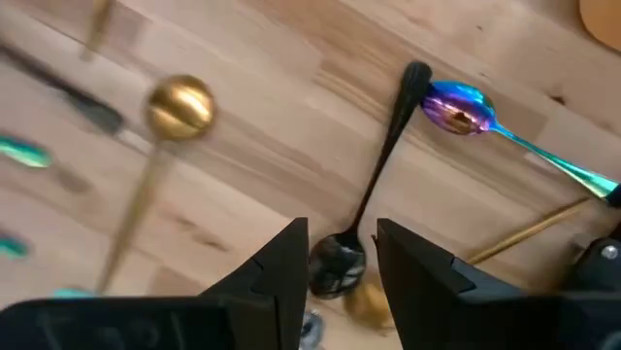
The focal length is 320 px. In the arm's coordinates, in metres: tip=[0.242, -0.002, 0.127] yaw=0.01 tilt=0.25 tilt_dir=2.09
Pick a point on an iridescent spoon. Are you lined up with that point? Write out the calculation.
Iridescent spoon: at (456, 108)
Spot straight below the gripper: (352, 172)
Gap right in the picture ≈ 0.073 m
Gap up in the picture ≈ 0.048 m
Picture right, in the arm's axes = (cos(yaw), sin(yaw)) = (cos(0.01), sin(0.01)) = (1.000, 0.010)
Picture up, in the arm's axes = (-sin(yaw), cos(yaw)) = (-0.010, 1.000)
Move = gap right × picture right + gap up × picture up = 0.073 × (1.000, 0.010) + 0.048 × (-0.010, 1.000) = (0.073, 0.049) m
Target = tip + move = (0.242, -0.002) + (0.073, 0.049) = (0.315, 0.047) m
Distance to move = √(0.073² + 0.049²) = 0.088 m
Lined up (within 0.02 m)? 0.088 ≥ 0.02, so no
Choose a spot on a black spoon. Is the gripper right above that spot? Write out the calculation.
Black spoon: at (374, 185)
Spot straight below the gripper: (352, 172)
Gap right in the picture ≈ 0.017 m
Gap up in the picture ≈ -0.009 m
Picture right, in the arm's axes = (cos(yaw), sin(yaw)) = (cos(0.01), sin(0.01)) = (1.000, 0.010)
Picture up, in the arm's axes = (-sin(yaw), cos(yaw)) = (-0.010, 1.000)
Move = gap right × picture right + gap up × picture up = 0.017 × (1.000, 0.010) + (-0.009) × (-0.010, 1.000) = (0.017, -0.009) m
Target = tip + move = (0.242, -0.002) + (0.017, -0.009) = (0.259, -0.011) m
Distance to move = √(0.017² + (-0.009)²) = 0.019 m
Lined up (within 0.02 m)? 0.019 < 0.02, so yes
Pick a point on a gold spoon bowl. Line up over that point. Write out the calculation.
Gold spoon bowl: at (369, 303)
Spot straight below the gripper: (352, 172)
Gap right in the picture ≈ 0.016 m
Gap up in the picture ≈ -0.104 m
Picture right, in the arm's axes = (cos(yaw), sin(yaw)) = (cos(0.01), sin(0.01)) = (1.000, 0.010)
Picture up, in the arm's axes = (-sin(yaw), cos(yaw)) = (-0.010, 1.000)
Move = gap right × picture right + gap up × picture up = 0.016 × (1.000, 0.010) + (-0.104) × (-0.010, 1.000) = (0.017, -0.104) m
Target = tip + move = (0.242, -0.002) + (0.017, -0.104) = (0.259, -0.106) m
Distance to move = √(0.017² + (-0.104)²) = 0.105 m
Lined up already (within 0.02 m)? 0.105 ≥ 0.02, so no
